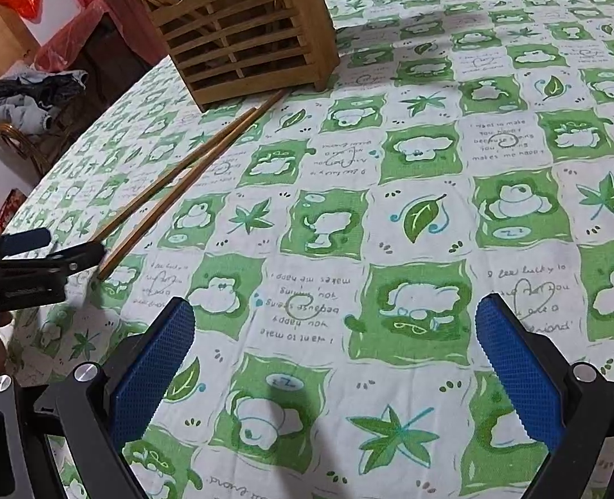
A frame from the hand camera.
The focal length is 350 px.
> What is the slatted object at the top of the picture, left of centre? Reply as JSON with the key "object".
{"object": "wooden slatted holder or basket"}
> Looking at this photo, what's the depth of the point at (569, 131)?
5.6 in
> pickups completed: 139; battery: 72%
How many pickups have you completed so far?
139 pickups
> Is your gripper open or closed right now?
It is open.
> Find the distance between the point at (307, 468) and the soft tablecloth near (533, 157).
6.8 in
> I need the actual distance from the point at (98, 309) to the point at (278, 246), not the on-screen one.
5.2 in
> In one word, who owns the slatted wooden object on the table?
Unknown
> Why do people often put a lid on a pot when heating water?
A lid traps heat and steam, so the water boils sooner.
